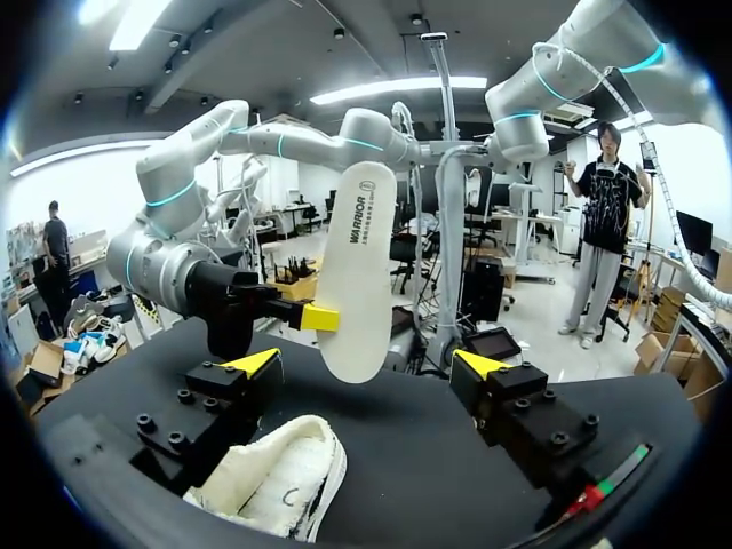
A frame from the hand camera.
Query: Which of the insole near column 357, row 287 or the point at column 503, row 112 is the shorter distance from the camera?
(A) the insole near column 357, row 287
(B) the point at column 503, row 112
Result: (A)
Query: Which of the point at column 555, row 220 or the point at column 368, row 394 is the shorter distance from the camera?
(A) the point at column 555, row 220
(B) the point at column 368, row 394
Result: (B)
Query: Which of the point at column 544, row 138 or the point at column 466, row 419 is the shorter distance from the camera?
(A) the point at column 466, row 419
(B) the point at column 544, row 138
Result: (A)
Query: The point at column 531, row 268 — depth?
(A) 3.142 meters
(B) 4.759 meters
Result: (A)
